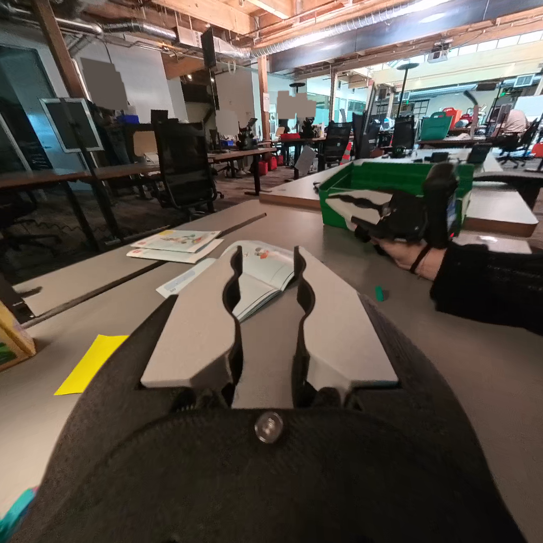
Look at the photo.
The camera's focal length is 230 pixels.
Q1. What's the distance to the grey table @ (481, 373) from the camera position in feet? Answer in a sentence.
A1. The grey table @ (481, 373) appears at a camera distance of 0.7 feet.

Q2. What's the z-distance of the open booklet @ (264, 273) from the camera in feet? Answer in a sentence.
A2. Seen from the camera, the open booklet @ (264, 273) lies at a depth of 1.3 feet.

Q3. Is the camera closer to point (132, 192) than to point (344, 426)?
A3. no

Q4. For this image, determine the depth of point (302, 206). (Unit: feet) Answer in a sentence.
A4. In this image, the depth of point (302, 206) is roughly 2.5 feet.

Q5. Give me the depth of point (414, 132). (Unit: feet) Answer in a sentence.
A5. The estimated depth of point (414, 132) from the camera is 11.7 feet.

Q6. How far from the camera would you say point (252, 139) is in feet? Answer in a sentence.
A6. The picture puts point (252, 139) at a depth of 11.0 feet.

